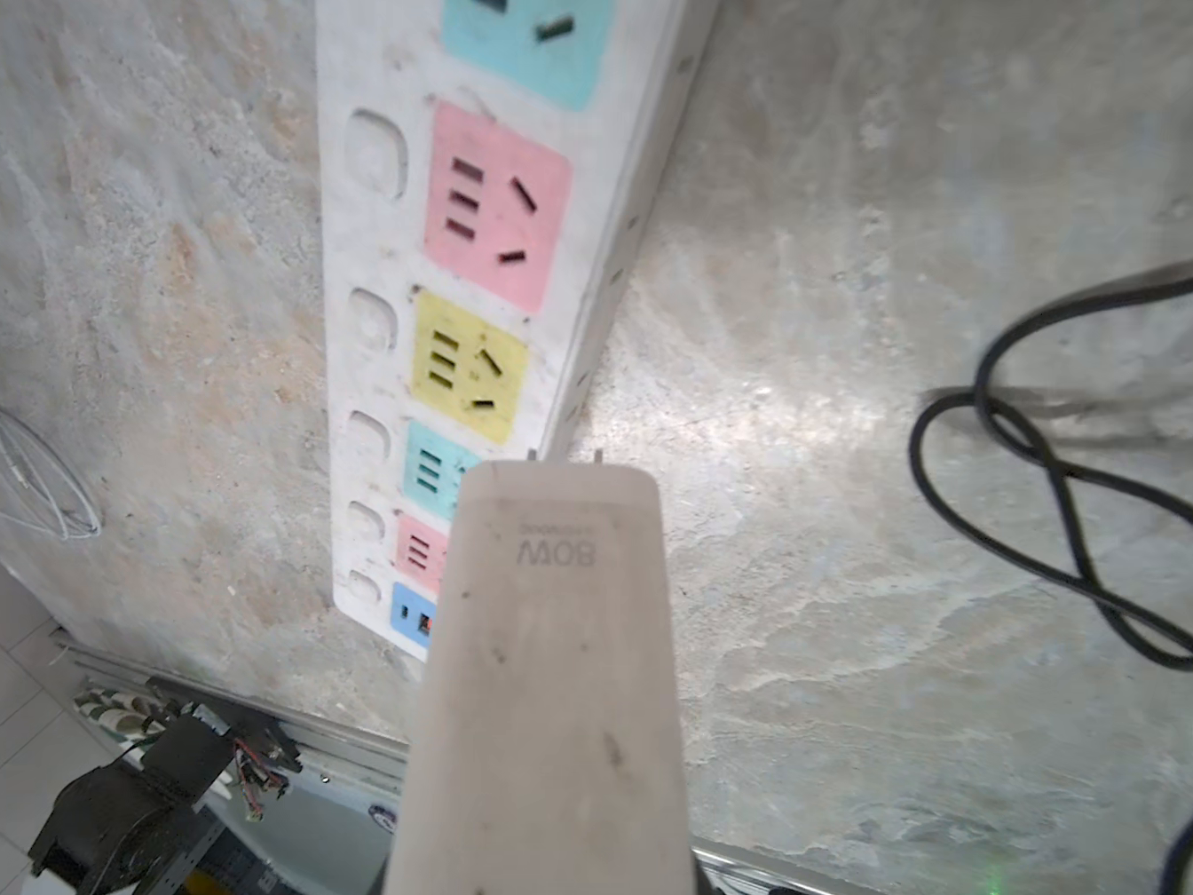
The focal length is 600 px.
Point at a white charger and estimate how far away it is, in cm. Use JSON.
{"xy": [541, 857], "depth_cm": 6.8}
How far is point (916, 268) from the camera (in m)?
0.14
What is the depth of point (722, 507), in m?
0.20
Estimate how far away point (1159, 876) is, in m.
0.21
